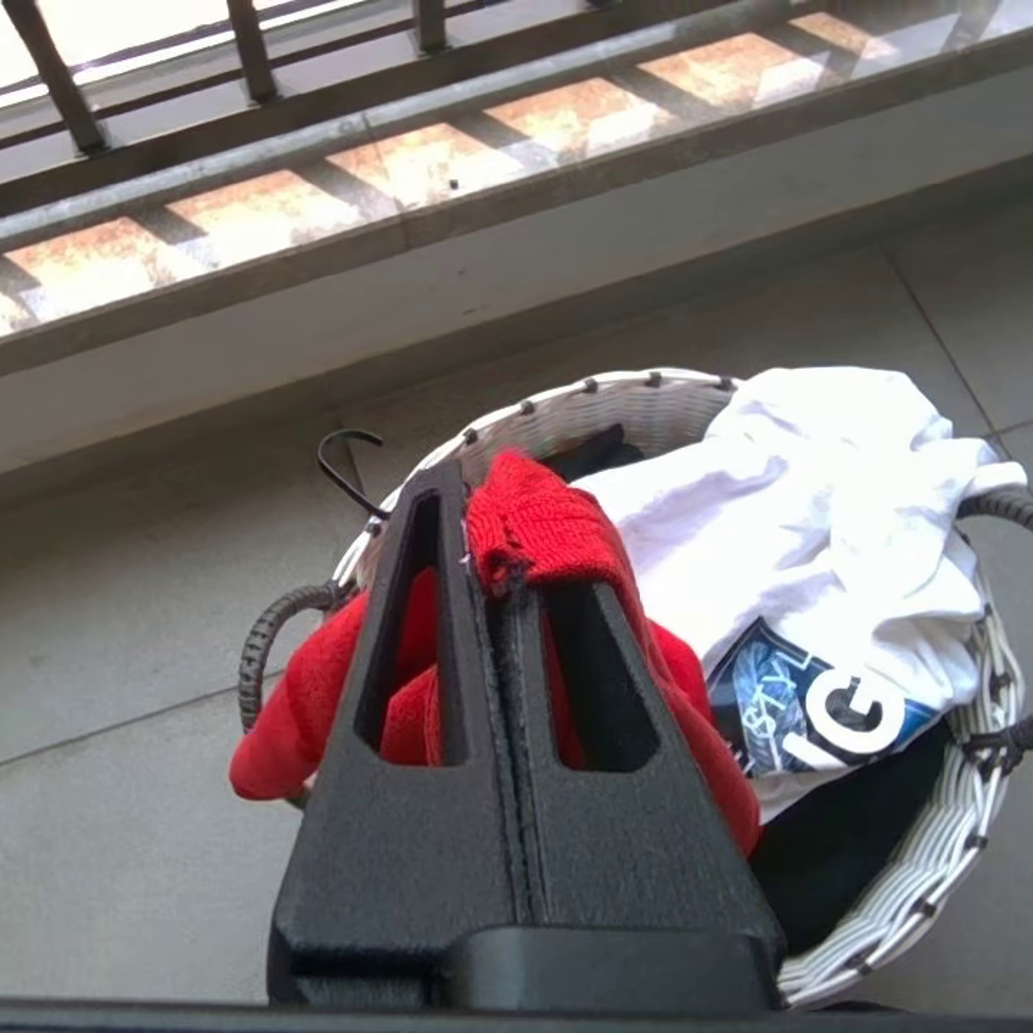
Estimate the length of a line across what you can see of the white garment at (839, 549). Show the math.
Real size ≈ 21.4 cm
Opposite edges: (744, 381), (935, 719)
Apparent size = √((935 − 744)² + (719 − 381)²) = 388 px
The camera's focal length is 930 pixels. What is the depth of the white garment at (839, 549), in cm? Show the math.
Depth = focal length × real size / apparent size = 930 × 21.4 / 388 = 51.3 cm
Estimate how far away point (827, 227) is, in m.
0.945
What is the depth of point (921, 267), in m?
0.985
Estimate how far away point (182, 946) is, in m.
0.813
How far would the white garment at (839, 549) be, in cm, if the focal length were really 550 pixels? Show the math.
Depth = focal length × real size / apparent size = 550 × 21.4 / 388 = 30.3 cm
